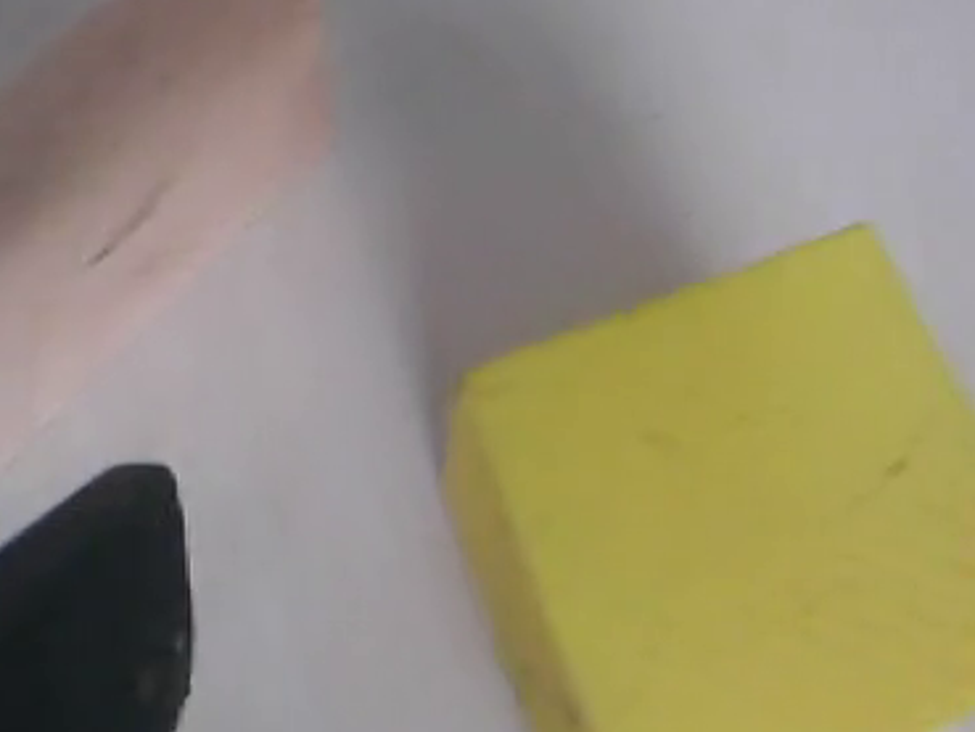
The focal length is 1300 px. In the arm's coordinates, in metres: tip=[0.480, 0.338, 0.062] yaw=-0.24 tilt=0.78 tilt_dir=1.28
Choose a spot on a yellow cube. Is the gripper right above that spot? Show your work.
Yellow cube: at (722, 492)
Going straight down, the gripper lands at: (568, 595)
Offset right in the image ≈ 0.018 m
Offset up in the image ≈ 0.012 m
Image right, in the arm's axes = (cos(yaw), sin(yaw)) = (cos(-0.24), sin(-0.24)) = (0.971, -0.238)
Image up, in the arm's axes = (-sin(yaw), cos(yaw)) = (0.238, 0.971)
Move = offset right × image right + offset up × image up = 0.018 × (0.971, -0.238) + 0.012 × (0.238, 0.971) = (0.020, 0.007) m
New position = tip + move = (0.480, 0.338) + (0.020, 0.007) = (0.500, 0.345) m
Distance to move = √(0.020² + 0.007²) = 0.021 m
Lined up (within 0.02 m)? 0.021 ≥ 0.02, so no
